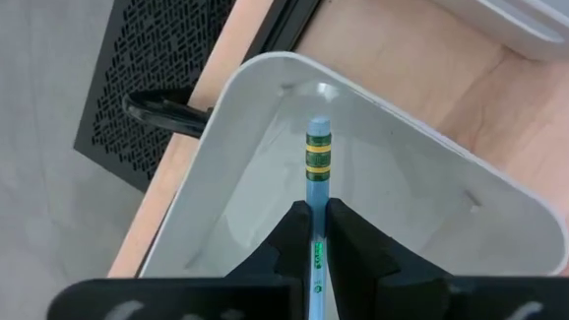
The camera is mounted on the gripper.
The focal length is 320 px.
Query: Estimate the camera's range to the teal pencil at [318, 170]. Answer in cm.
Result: 9.6
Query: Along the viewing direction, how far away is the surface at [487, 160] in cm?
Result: 18.0
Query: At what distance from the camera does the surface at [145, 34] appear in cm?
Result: 51.3
